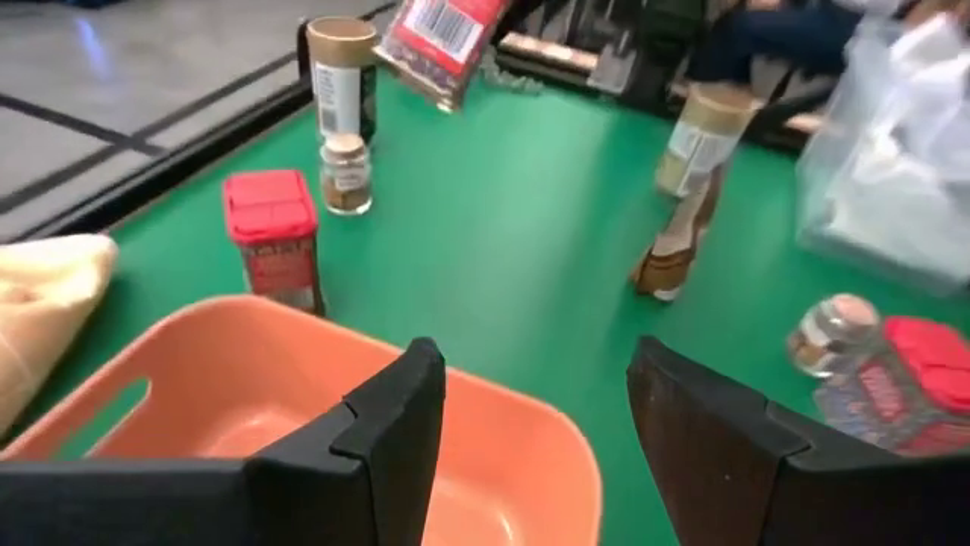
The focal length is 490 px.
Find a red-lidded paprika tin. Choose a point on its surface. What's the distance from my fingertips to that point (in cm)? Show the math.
Where the fingertips would meet: pixel (534, 364), depth ≈ 11.0 cm
Red-lidded paprika tin: pixel (270, 211), depth ≈ 28.3 cm
Forward = object depth − fingertip depth = 28.3 − 11.0 = 17.3 cm
Right of the fingertips ≈ -13.7 cm
Down from the fingertips ≈ -5.8 cm
Distance = √(forward² + right² + down²) = √(17.3² + (-13.7)² + (-5.8)²) = 22.8 cm
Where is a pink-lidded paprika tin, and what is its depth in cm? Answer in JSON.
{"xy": [894, 401], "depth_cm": 29.3}
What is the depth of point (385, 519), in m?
0.065
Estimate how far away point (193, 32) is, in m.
2.990
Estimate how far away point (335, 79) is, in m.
0.439
